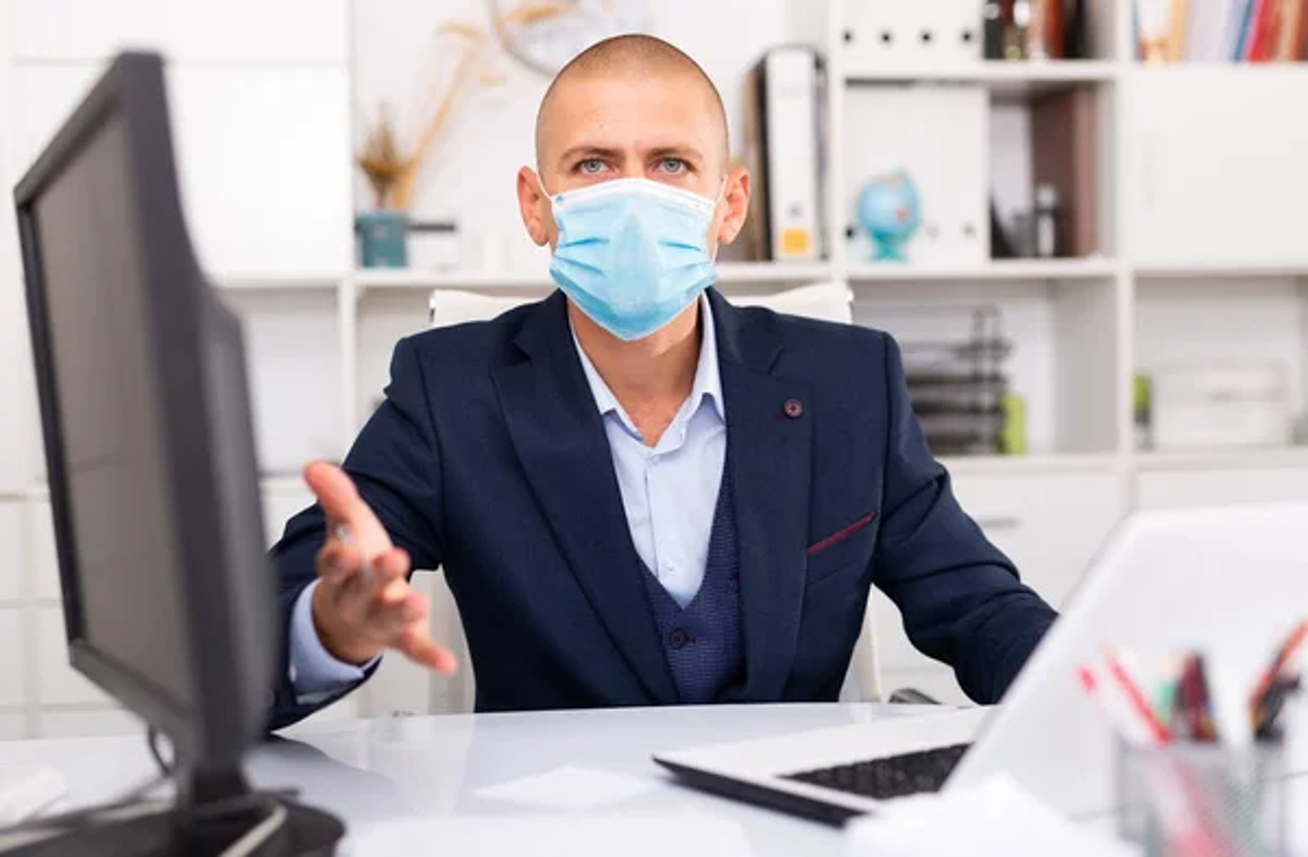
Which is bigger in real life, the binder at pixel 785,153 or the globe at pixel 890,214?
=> binder
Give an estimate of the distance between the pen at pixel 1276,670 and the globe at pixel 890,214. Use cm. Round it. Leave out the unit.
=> 212
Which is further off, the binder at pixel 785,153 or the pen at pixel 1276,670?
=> binder
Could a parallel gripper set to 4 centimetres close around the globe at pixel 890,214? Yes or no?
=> no
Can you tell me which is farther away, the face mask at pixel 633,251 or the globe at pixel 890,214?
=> globe
